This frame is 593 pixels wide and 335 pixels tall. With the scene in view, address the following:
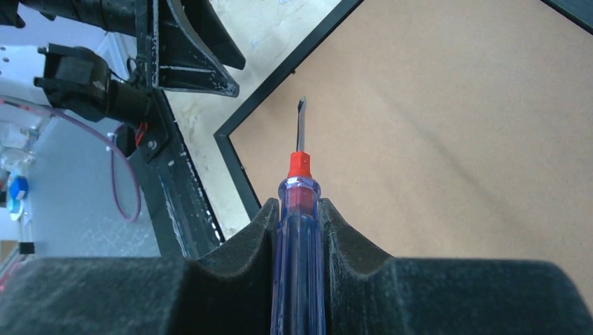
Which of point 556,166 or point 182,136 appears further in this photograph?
point 182,136

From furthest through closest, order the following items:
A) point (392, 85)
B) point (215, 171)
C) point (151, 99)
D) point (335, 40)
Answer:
1. point (151, 99)
2. point (215, 171)
3. point (335, 40)
4. point (392, 85)

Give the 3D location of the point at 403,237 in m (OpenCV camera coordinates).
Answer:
(0.092, 0.060, 0.256)

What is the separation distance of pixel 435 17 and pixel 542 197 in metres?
0.181

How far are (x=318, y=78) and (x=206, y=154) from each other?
203mm

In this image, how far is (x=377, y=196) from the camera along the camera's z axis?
275mm

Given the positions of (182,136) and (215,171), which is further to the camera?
(182,136)

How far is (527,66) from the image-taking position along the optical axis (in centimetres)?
23.0

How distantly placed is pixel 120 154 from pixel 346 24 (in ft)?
1.401

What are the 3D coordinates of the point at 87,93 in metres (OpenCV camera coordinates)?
(-0.285, -0.101, 0.419)

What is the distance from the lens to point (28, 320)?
3.0 centimetres

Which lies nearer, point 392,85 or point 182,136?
point 392,85

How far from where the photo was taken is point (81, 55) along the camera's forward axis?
427 millimetres

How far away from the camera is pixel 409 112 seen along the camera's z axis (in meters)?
0.272

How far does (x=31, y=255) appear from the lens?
68.6cm

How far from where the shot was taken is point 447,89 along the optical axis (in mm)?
258

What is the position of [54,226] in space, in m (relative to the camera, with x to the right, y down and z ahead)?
(-0.528, 0.130, 0.663)

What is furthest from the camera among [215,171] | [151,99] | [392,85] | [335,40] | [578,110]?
[151,99]

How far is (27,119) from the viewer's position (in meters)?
0.781

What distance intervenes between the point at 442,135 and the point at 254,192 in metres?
0.207

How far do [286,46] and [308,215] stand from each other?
1.031 feet

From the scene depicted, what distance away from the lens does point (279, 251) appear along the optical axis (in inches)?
4.54

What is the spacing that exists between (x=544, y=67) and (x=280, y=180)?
25.0 centimetres
